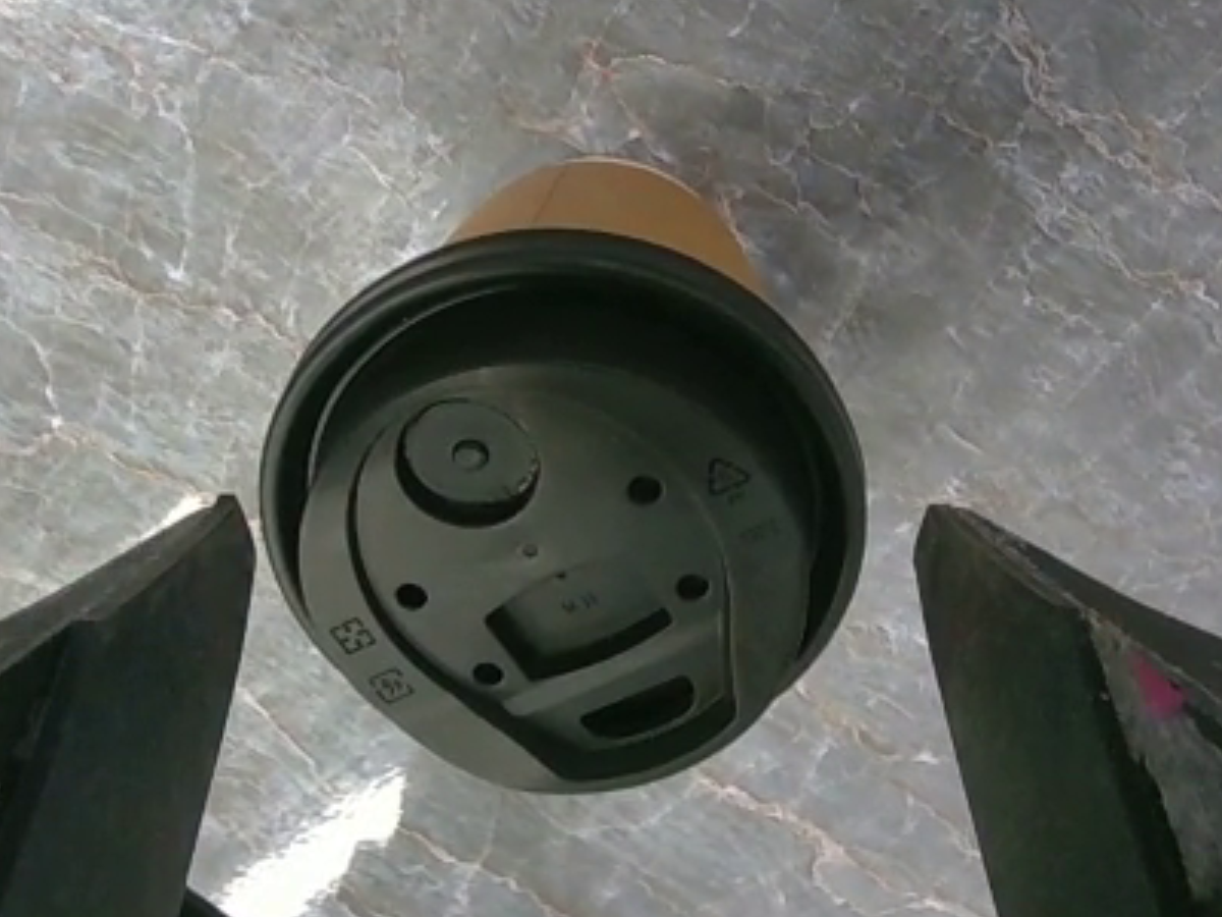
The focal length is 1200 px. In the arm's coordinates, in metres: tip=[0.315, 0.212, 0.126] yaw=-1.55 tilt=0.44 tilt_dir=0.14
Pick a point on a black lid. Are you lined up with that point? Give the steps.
Black lid: at (563, 484)
Spot straight below the gripper: (585, 491)
Error right in the picture ≈ -0.002 m
Error up in the picture ≈ 0.001 m
Picture right, in the arm's axes = (cos(yaw), sin(yaw)) = (cos(-1.55), sin(-1.55)) = (0.021, -1.000)
Picture up, in the arm's axes = (-sin(yaw), cos(yaw)) = (1.000, 0.021)
Move = error right × picture right + error up × picture up = -0.002 × (0.021, -1.000) + 0.001 × (1.000, 0.021) = (0.001, 0.002) m
Target = tip + move = (0.315, 0.212) + (0.001, 0.002) = (0.316, 0.214) m
Distance to move = √(0.001² + 0.002²) = 0.002 m
Lined up (within 0.02 m)? 0.002 < 0.02, so yes
